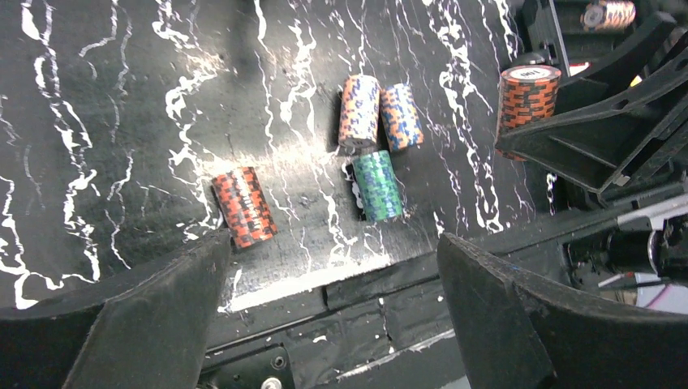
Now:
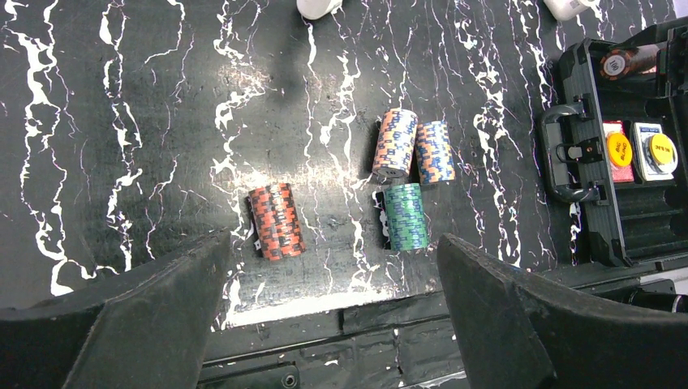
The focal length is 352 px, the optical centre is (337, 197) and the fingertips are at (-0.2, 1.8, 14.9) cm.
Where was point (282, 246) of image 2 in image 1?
[252, 231]
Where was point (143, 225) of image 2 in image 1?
[105, 228]
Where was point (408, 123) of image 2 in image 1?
[369, 90]
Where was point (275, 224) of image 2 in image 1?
[242, 210]
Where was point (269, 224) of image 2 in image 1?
[236, 211]
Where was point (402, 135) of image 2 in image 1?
[365, 103]
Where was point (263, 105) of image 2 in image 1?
[216, 88]
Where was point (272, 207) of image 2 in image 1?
[236, 192]
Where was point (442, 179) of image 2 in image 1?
[411, 143]
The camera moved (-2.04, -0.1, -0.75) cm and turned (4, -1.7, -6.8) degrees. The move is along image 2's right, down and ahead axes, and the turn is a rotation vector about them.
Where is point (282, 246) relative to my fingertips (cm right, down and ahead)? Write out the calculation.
In image 1: (252, 231)
Lens distortion: small
Without the rotation = (252, 231) rotated by (-4, 1.7, 6.8) degrees = (257, 246)
Disparity in x = 257 − 282 = -25 px
Pixels from centre = 257 − 337 = -80 px
Depth = (focal length × move right − pixels from centre × move ahead) / disparity = (352 × (-2.04) − (-80) × (-0.75)) / (-25) = (-718.08 − 60) / (-25) = -778.08 / (-25) = 31.1 cm
Right of the camera = (x − centre x) × depth / focal length = (282 − 337) × 31.1 / 352 = -4.9 cm
Down from the camera = (y − centre y) × depth / focal length = (246 − 197) × 31.1 / 352 = 4.3 cm
Offset = (right, down, depth) − fingertips = (-4.9, 4.3, 31.1) − (-0.2, 1.8, 14.9) = (-4.7, 2.5, 16.2) cm
Between the fingers? no
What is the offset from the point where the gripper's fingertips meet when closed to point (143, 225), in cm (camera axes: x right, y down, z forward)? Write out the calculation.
In image 1: (105, 228)
Lens distortion: small
Without the rotation = (105, 228) rotated by (-4, 1.7, 6.8) degrees = (115, 225)
Disparity in x = 115 − 143 = -28 px
Pixels from centre = 115 − 337 = -222 px
Depth = (focal length × move right − pixels from centre × move ahead) / disparity = (352 × (-2.04) − (-222) × (-0.75)) / (-28) = (-718.08 − 166.5) / (-28) = -884.58 / (-28) = 31.6 cm
Right of the camera ≈ -17.6 cm
Down from the camera ≈ 2.5 cm
Offset = (right, down, depth) − fingertips = (-17.6, 2.5, 31.6) − (-0.2, 1.8, 14.9) = (-17.4, 0.7, 16.7) cm
Between the fingers? no
